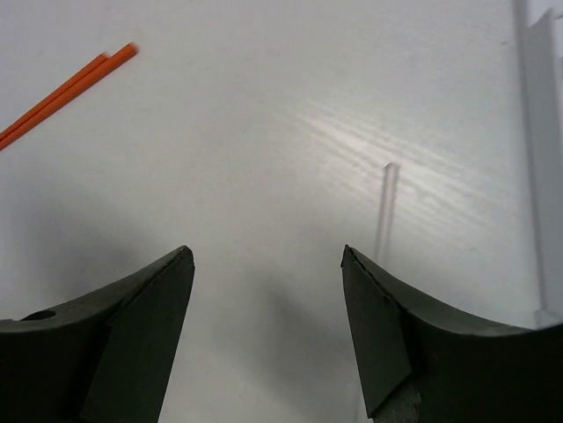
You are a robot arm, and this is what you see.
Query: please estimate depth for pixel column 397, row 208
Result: 22.0 cm
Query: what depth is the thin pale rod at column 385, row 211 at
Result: 22.2 cm
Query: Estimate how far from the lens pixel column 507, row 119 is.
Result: 20.4 cm
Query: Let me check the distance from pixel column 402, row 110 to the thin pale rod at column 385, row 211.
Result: 6.5 cm
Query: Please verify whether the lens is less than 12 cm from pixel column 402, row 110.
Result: no
